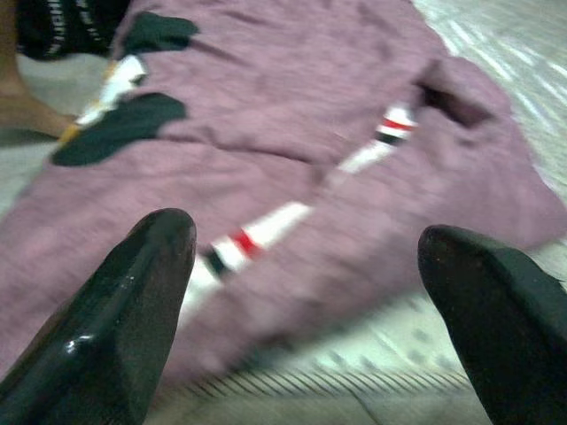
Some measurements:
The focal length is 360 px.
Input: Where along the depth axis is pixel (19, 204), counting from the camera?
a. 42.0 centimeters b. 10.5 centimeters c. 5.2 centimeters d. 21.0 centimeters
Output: d.
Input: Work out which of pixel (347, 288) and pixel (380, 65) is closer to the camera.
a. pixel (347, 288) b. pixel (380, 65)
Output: a.
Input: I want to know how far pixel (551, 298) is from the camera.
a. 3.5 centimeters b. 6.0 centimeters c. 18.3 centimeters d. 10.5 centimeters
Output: b.
